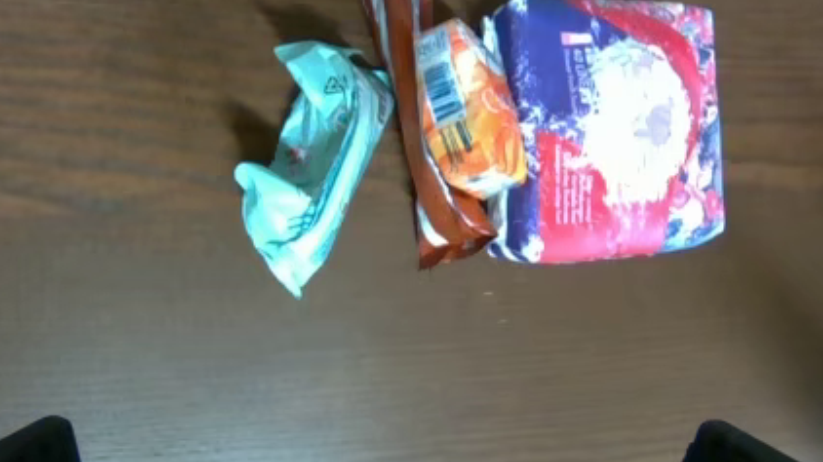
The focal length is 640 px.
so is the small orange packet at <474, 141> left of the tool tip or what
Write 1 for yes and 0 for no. 0
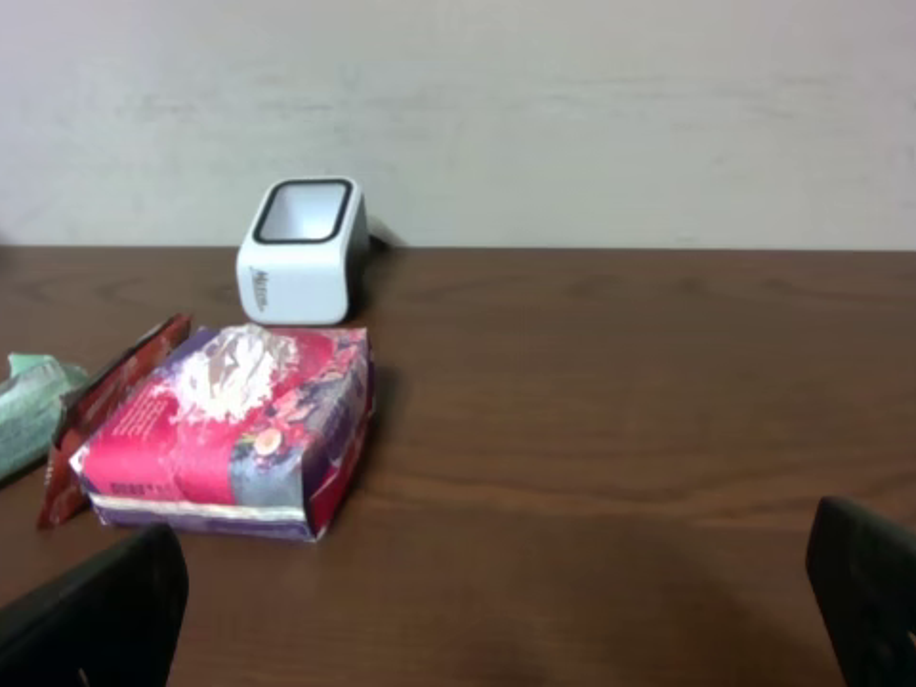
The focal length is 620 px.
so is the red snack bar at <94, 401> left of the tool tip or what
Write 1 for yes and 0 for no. 1
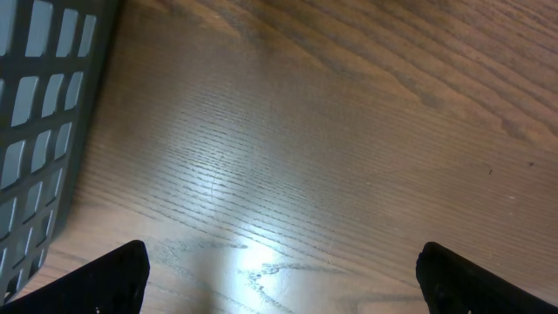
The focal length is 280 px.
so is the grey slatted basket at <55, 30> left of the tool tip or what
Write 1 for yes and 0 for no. 1
